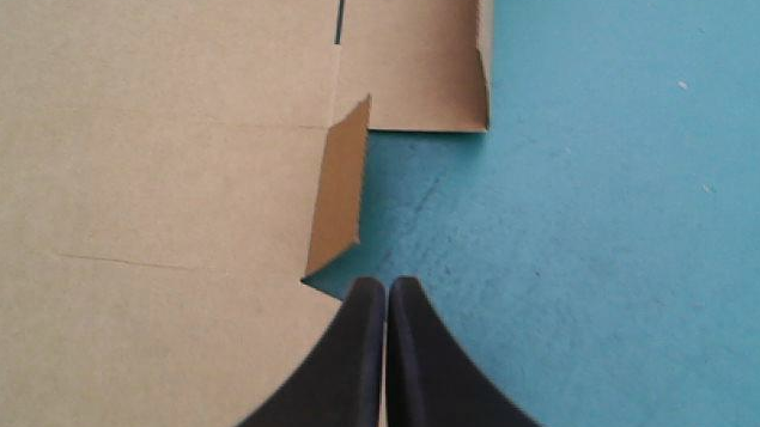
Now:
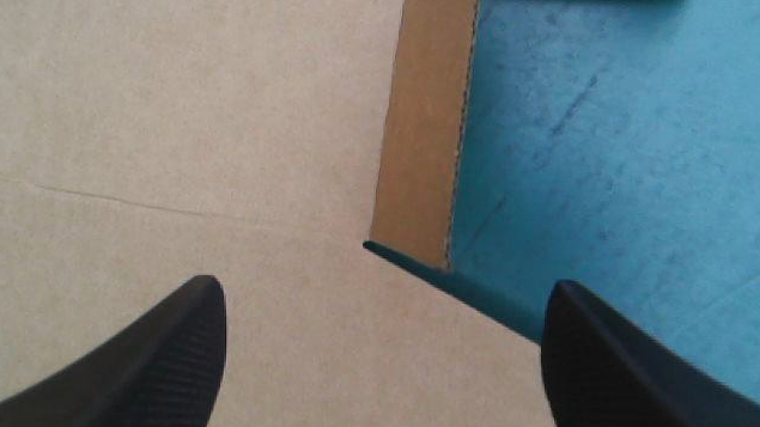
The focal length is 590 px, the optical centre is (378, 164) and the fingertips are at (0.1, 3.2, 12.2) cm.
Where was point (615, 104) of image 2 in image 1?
[449, 193]
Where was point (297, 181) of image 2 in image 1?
[256, 242]
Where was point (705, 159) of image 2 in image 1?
[500, 223]
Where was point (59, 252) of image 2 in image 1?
[68, 302]
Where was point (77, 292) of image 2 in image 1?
[79, 332]
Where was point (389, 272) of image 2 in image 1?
[317, 297]
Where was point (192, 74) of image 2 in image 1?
[184, 178]
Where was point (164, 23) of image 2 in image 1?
[166, 146]
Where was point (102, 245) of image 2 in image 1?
[105, 295]
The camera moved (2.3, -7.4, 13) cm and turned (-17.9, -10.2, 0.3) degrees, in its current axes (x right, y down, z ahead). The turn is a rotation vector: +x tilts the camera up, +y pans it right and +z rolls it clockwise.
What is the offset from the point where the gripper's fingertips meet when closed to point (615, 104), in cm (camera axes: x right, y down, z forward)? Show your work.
Match in image 1: (449, 193)
Lens distortion: small
With the camera's turn undone = (449, 193) rotated by (17.9, 10.2, -0.3) degrees = (564, 1)
Parallax in y = 1 − 104 = -103 px
Pixels from centre = 1 − 164 = -163 px
Depth = (focal length × move down − pixels from centre × move ahead) / parallax = (590 × (-7.4) − (-163) × 13) / (-103) = (-4366 − (-2119)) / (-103) = -2247 / (-103) = 21.8 cm
Right of the camera = (x − centre x) × depth / focal length = (615 − 378) × 21.8 / 590 = 8.8 cm
Down from the camera = (y − centre y) × depth / focal length = (104 − 164) × 21.8 / 590 = -2.2 cm
Offset = (right, down, depth) − fingertips = (8.8, -2.2, 21.8) − (0.1, 3.2, 12.2) = (8.7, -5.4, 9.6) cm
Between the fingers? no
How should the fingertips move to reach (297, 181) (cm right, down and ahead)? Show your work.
Match in image 1: (256, 242)
Lens distortion: small
With the camera's turn undone = (256, 242) rotated by (17.9, 10.2, -0.3) degrees = (363, 56)
Parallax in y = 56 − 181 = -125 px
Pixels from centre = 56 − 164 = -108 px
Depth = (focal length × move down − pixels from centre × move ahead) / parallax = (590 × (-7.4) − (-108) × 13) / (-125) = (-4366 − (-1404)) / (-125) = -2962 / (-125) = 23.7 cm
Right of the camera = (x − centre x) × depth / focal length = (297 − 378) × 23.7 / 590 = -3.3 cm
Down from the camera = (y − centre y) × depth / focal length = (181 − 164) × 23.7 / 590 = 0.7 cm
Offset = (right, down, depth) − fingertips = (-3.3, 0.7, 23.7) − (0.1, 3.2, 12.2) = (-3.4, -2.5, 11.5) cm
Between the fingers? no
